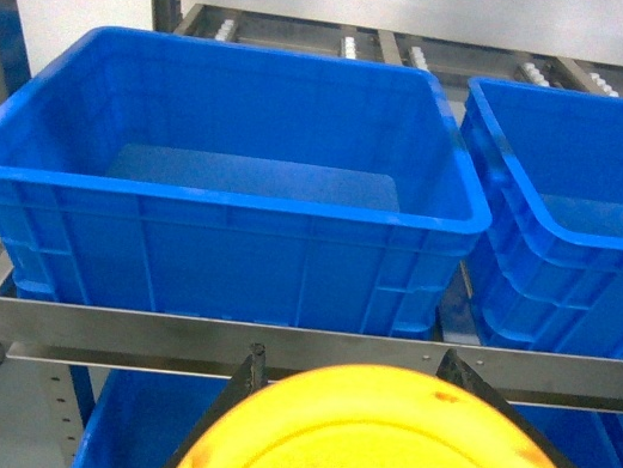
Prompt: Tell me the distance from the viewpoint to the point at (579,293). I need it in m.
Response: 0.422

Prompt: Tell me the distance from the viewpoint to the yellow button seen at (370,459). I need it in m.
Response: 0.078

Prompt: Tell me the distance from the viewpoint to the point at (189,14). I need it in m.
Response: 1.069

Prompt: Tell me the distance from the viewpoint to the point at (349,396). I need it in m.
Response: 0.085

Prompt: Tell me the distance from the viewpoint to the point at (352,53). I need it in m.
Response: 1.076

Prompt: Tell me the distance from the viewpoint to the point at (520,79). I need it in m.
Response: 1.160

